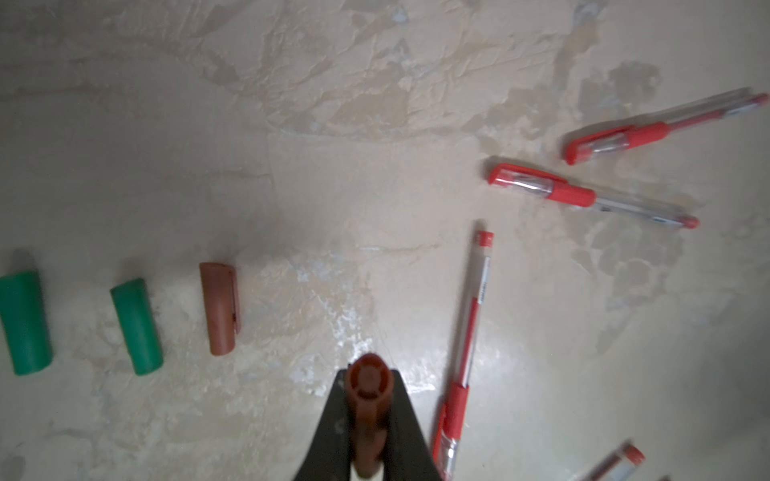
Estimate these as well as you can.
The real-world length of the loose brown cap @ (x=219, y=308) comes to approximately 0.043 m.
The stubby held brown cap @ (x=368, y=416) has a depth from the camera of 0.070 m.
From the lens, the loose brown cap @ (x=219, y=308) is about 0.129 m away.
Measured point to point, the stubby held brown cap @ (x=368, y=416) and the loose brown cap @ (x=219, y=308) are 0.094 m apart.
